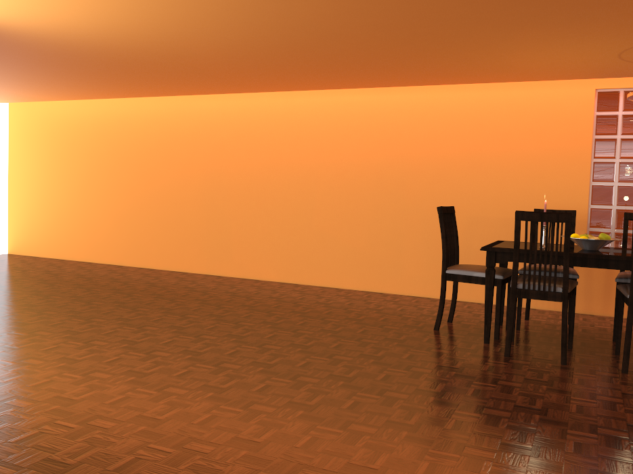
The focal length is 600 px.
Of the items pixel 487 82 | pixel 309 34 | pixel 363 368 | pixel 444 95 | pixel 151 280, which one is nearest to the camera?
pixel 363 368

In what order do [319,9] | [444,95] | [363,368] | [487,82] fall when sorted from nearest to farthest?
[319,9]
[363,368]
[487,82]
[444,95]

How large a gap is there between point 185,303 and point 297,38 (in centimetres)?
217

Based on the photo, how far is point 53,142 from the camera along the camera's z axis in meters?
6.83

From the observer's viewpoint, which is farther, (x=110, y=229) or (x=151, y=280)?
(x=110, y=229)

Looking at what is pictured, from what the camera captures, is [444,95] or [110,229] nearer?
[444,95]

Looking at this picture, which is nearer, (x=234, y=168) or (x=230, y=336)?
(x=230, y=336)

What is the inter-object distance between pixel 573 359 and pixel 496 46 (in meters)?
1.78

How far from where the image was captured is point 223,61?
13.2 feet

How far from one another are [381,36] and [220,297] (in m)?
2.49

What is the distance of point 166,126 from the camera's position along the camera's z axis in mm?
6166

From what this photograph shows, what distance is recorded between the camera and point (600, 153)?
178 inches

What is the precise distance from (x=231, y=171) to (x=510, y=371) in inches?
143

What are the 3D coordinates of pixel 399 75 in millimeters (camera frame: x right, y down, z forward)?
(592, -1151, 4248)

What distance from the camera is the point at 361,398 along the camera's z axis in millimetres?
2531

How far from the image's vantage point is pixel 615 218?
4.49m

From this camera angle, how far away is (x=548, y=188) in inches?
184

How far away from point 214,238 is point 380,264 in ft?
5.69

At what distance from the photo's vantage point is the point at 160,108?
6184mm

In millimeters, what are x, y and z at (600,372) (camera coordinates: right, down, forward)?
(1435, 687, 3027)

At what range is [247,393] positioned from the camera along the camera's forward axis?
100 inches

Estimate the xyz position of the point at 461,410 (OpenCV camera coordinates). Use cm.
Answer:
(59, 70, 243)

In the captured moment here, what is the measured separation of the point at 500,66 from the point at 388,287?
7.11ft
